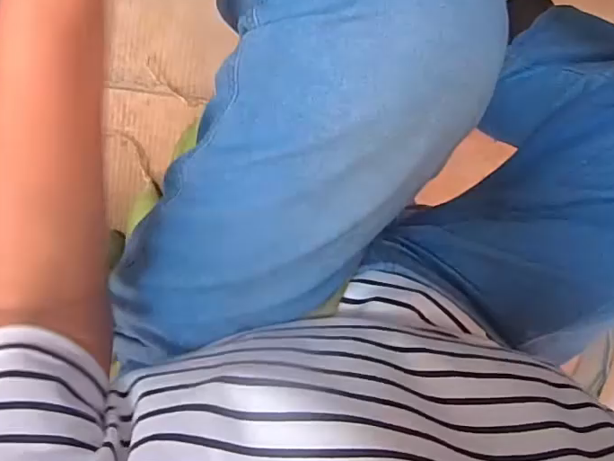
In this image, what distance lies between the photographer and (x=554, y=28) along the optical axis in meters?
0.483

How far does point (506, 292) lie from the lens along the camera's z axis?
1.331ft

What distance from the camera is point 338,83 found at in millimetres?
202

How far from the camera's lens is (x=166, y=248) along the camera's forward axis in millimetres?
328

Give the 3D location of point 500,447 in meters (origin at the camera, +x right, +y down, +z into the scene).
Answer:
(0.088, 0.103, 0.231)

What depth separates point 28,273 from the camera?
0.842 feet

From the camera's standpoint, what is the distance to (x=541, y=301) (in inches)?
15.39

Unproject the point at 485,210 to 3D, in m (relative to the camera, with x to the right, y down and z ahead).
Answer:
(0.144, -0.013, 0.430)

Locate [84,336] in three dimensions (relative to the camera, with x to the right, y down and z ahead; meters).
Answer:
(-0.119, 0.061, 0.280)

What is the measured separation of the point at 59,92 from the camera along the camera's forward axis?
196 mm

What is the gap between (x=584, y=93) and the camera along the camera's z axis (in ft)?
1.287

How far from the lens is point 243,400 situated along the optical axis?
24.3 centimetres
